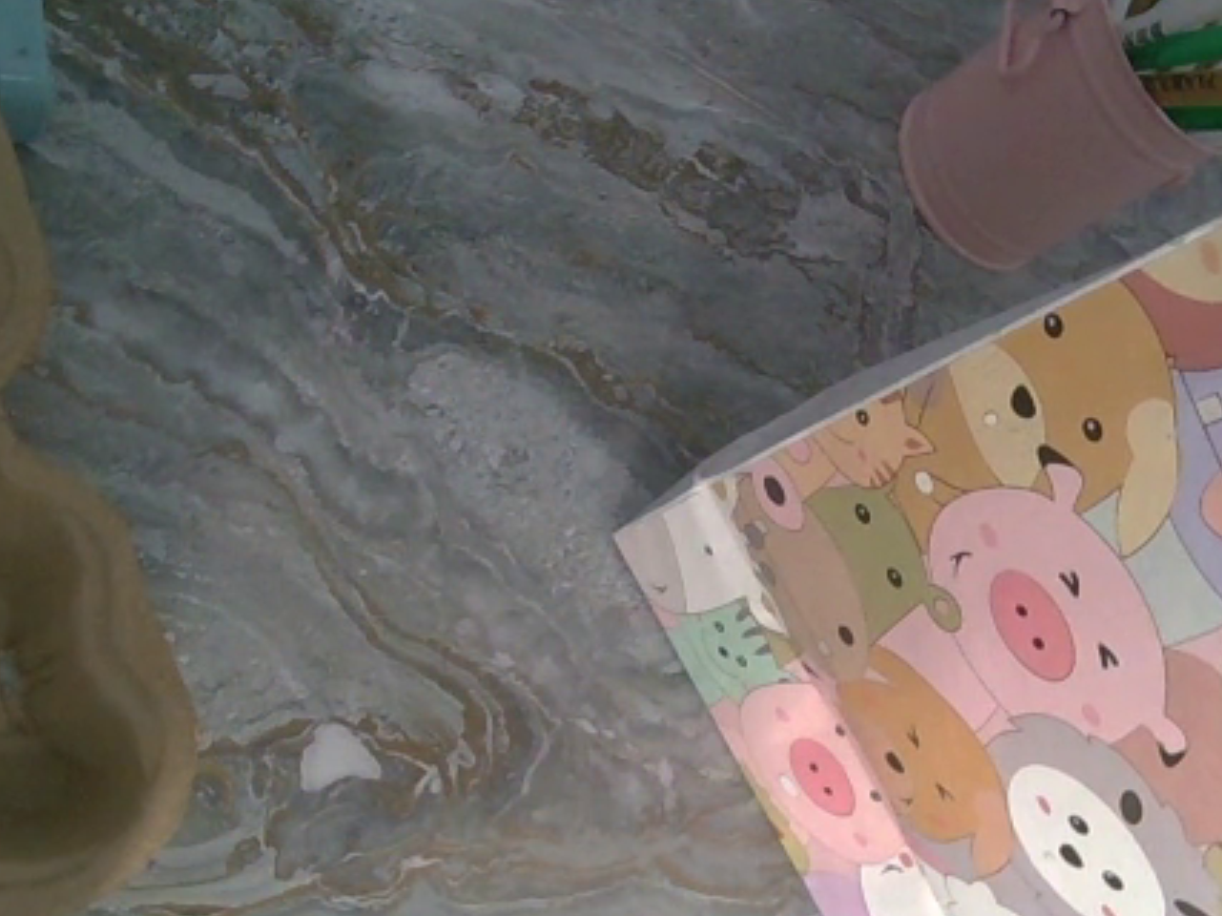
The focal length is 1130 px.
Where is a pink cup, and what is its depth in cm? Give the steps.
Location: (1040, 135)
Opposite edges: (1002, 38), (1101, 219)
Apparent size = √((1101 - 1002)² + (219 - 38)²) = 206 px
Real size ≈ 8.6 cm
Depth = focal length · real size / apparent size = 1130 · 8.6 / 206 = 47.2 cm
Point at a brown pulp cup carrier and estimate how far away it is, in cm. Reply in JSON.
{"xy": [4, 708], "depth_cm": 26.5}
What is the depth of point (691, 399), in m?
0.407
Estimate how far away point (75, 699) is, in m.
0.252
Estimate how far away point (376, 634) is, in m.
0.324
